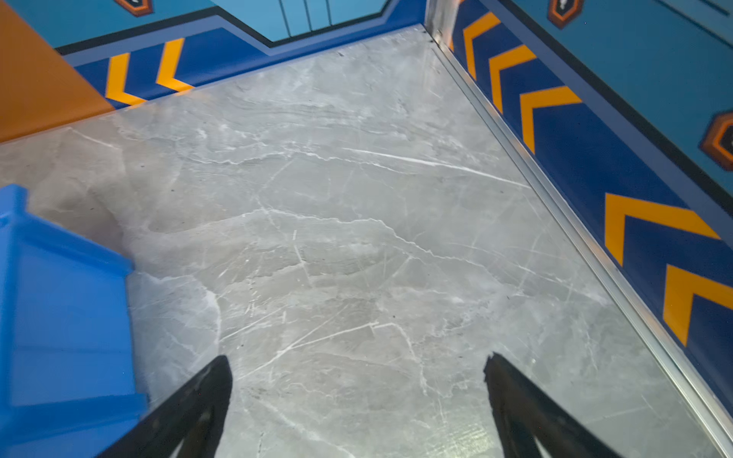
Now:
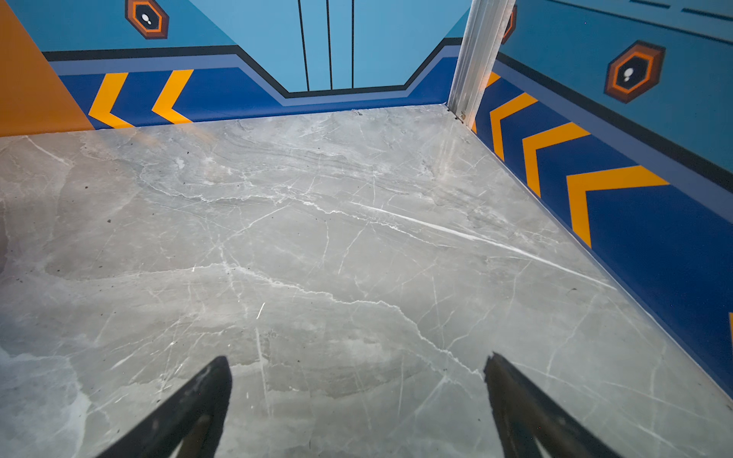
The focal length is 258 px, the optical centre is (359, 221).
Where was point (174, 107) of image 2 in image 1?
[175, 76]
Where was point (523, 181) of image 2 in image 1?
[490, 99]
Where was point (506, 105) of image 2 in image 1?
[476, 24]
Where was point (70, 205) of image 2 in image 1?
[138, 182]
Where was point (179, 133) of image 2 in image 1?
[190, 104]
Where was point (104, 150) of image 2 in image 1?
[138, 131]
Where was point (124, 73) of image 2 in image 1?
[126, 54]
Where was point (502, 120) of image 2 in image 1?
[473, 40]
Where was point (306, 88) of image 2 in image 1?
[287, 34]
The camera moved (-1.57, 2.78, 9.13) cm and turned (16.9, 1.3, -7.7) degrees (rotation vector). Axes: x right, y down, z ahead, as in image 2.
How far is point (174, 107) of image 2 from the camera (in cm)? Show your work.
Match in image 1: (175, 76)
Lens distortion: small, but non-square pixels can throw off triangulation
Depth by eye ≈ 39.2 cm
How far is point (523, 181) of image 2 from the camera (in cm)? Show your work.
Match in image 1: (490, 99)
Lens distortion: small
Corrected for the turn = (490, 99) rotated by (-16.9, -1.3, 7.7) degrees = (482, 200)
Shift in x = 482 - 523 = -41 px
Pixels from centre = 482 - 359 = 123 px
Depth = (focal length * move right - pixels from centre * move ahead) / shift = (258 * (-1.57) - 123 * 9.13) / (-41) = (-405.06 - 1122.99) / (-41) = -1528.05 / (-41) = 37.3 cm
